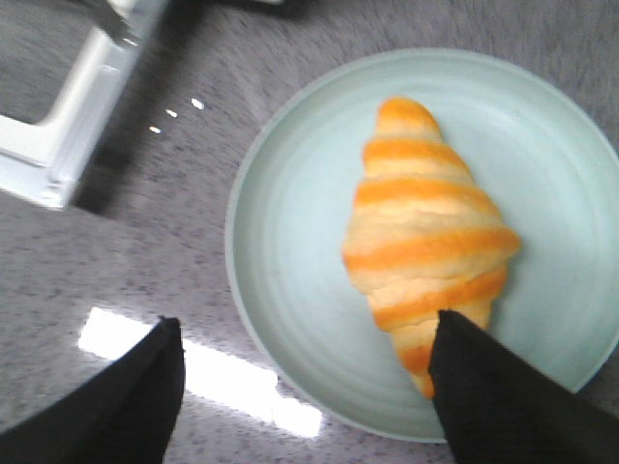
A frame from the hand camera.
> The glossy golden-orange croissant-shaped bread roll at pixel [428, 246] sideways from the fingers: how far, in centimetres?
Right by 5.4 centimetres
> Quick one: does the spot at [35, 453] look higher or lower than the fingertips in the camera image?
Lower
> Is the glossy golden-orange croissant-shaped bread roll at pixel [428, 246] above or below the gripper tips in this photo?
Above
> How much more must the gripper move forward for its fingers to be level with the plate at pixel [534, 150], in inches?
6.1 inches
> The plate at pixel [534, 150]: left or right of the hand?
Right
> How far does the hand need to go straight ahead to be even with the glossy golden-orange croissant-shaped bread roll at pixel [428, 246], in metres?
0.099 metres
